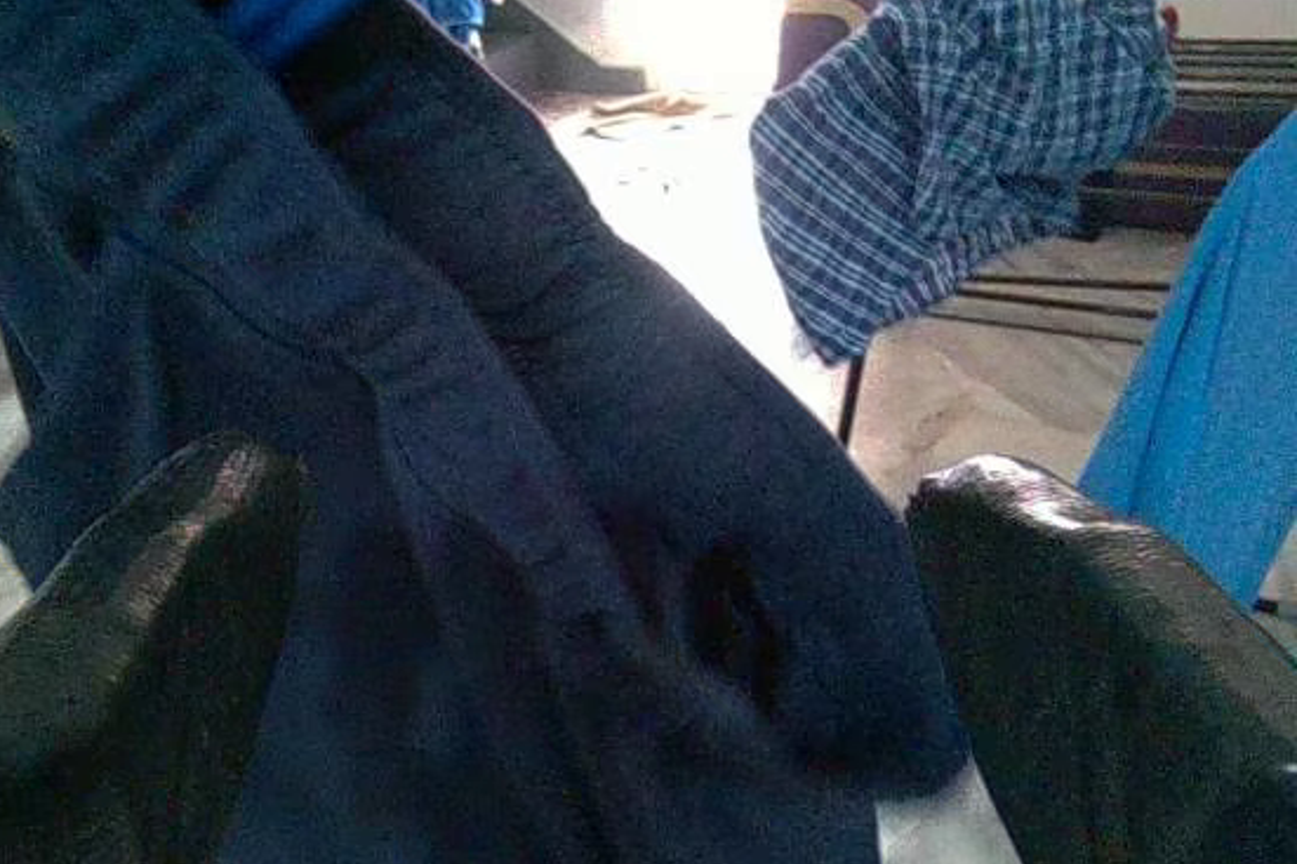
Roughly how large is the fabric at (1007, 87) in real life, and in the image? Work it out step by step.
Actual size ≈ 28.7 cm
Edges: (763, 232), (1154, 2)
Size in pixels = √((1154 - 763)² + (232 - 2)²) = 454 px
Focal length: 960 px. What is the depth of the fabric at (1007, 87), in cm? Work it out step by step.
Distance = focal length · actual size / size in pixels = 960 · 28.7 / 454 = 60.7 cm
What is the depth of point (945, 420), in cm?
135.9
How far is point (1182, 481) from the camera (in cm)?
57.2
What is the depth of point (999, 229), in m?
0.656
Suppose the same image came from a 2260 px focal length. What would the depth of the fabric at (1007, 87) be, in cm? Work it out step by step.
Distance = focal length · actual size / size in pixels = 2260 · 28.7 / 454 = 142.9 cm
